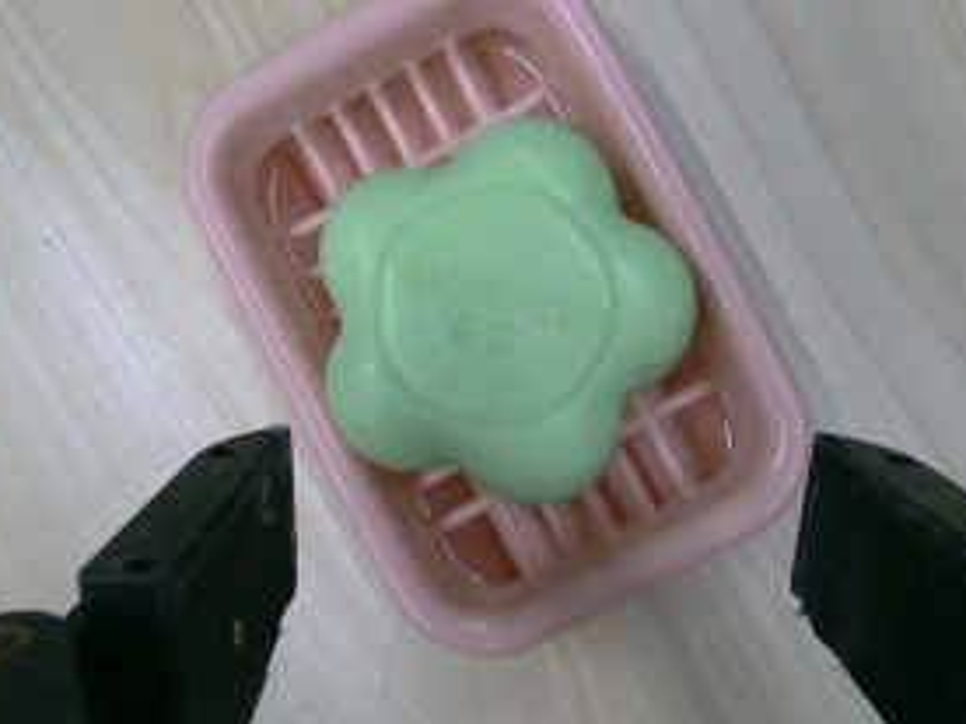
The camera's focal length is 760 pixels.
Is the green flower-shaped soap bar less than 100 mm wide? Write 1 for yes and 0 for no.
1
With respect to the pink soap dish at (484,47), what is the relative position of the green flower-shaped soap bar at (516,299) along the camera's left/right, up/down and forward/back axes? A rough figure will do.
right 4 mm / down 63 mm / back 46 mm
